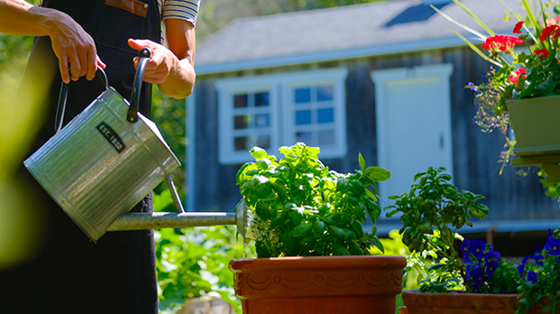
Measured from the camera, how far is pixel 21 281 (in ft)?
3.76

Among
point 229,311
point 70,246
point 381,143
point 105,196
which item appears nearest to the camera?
point 105,196

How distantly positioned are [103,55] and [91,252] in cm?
49

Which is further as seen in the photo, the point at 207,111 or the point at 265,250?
the point at 207,111

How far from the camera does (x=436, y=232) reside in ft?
4.53

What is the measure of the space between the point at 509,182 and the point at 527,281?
6.39 meters

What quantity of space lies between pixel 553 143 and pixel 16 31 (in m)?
1.25

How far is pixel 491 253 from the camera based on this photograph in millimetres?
1229

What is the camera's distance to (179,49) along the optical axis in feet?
4.75

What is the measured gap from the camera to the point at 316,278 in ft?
3.52

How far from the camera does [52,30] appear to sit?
100 centimetres

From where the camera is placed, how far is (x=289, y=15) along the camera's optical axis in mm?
10172

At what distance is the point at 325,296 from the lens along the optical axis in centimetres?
107

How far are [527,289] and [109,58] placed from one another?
1.10 meters

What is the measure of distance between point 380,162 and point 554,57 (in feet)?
20.3

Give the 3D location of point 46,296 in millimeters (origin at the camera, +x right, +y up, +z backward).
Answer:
(-541, -322, -1152)

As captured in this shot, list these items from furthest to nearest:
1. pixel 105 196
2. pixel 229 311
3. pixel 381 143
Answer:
pixel 381 143 → pixel 229 311 → pixel 105 196

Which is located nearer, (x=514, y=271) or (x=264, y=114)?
(x=514, y=271)

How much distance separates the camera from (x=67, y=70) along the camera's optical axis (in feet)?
3.24

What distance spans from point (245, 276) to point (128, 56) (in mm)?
639

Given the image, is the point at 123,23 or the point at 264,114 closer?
the point at 123,23

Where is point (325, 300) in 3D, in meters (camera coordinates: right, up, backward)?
(0.10, -0.31, -1.07)

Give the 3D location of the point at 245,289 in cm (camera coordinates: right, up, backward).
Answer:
(-8, -30, -114)
